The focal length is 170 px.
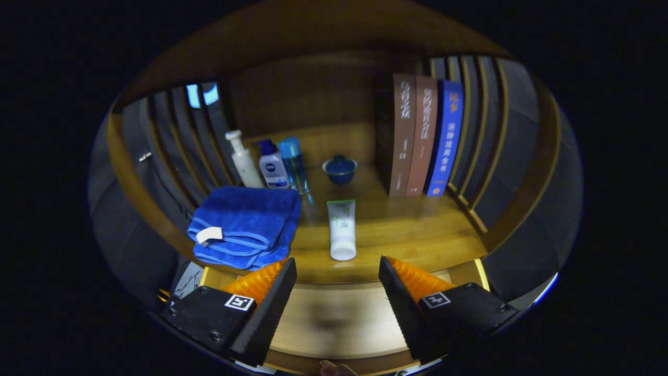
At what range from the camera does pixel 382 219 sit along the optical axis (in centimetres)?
29.2

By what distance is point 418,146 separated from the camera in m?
0.255

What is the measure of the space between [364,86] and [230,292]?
0.452m

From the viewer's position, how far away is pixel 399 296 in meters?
0.080

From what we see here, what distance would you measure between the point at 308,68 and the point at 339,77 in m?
0.079

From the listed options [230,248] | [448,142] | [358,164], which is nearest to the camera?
[230,248]

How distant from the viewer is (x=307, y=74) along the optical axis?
11.70 inches

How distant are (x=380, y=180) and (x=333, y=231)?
19.7 centimetres

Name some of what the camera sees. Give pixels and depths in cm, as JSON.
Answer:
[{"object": "bench", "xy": [417, 230], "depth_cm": 26.1}, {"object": "tube", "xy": [342, 228], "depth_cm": 25.4}, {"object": "drawer", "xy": [339, 318], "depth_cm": 18.8}]

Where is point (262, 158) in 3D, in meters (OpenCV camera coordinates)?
(-0.167, -0.092, 0.343)

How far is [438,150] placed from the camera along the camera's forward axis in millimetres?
252

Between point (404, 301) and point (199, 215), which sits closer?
point (404, 301)

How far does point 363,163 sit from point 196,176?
1.372 feet

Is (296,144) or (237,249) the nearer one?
(237,249)

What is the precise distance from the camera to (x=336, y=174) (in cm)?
35.0

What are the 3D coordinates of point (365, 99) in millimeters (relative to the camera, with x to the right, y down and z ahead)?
(64, -259, 342)

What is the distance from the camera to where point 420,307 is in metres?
0.060

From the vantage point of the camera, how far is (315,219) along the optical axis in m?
0.308
